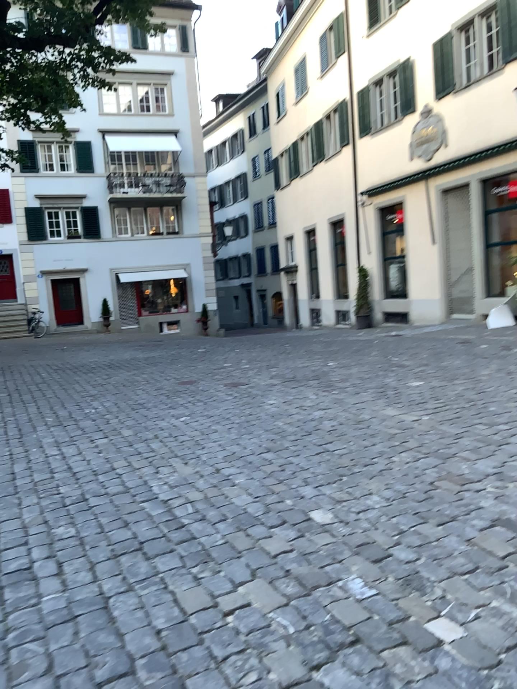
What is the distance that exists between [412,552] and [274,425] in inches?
95.8

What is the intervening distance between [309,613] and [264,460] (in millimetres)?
1863

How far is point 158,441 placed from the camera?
4629 millimetres

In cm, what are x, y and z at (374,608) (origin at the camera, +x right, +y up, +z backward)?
(45, -104, -219)

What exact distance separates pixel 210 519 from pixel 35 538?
0.92 metres

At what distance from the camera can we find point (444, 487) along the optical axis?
131 inches

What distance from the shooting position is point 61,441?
4.72 metres

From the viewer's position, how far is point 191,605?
90.3 inches

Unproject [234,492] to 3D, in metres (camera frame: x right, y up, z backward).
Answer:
(-0.14, -0.94, -3.46)

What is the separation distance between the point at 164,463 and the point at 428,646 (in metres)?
2.47

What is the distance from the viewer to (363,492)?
132 inches

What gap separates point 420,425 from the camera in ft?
15.3

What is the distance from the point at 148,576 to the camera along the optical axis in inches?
99.9

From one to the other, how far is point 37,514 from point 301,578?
1.69 m

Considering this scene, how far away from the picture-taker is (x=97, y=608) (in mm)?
2320

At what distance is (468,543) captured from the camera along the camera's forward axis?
2645 mm

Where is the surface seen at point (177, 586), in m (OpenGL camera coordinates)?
(-0.34, -1.06, -2.44)
